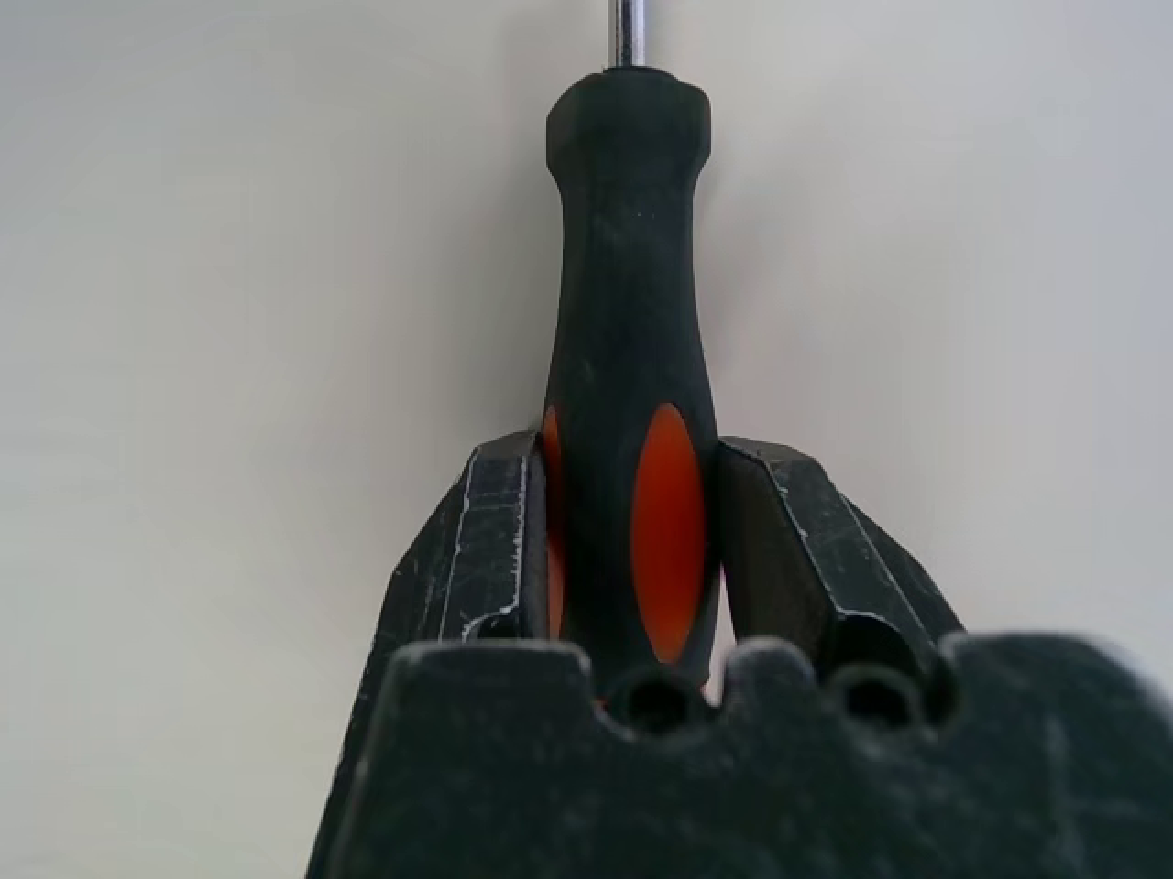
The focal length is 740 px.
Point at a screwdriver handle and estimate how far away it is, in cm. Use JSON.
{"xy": [629, 425], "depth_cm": 9.2}
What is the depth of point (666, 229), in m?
0.099
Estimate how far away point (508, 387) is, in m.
0.100
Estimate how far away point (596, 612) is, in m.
0.090
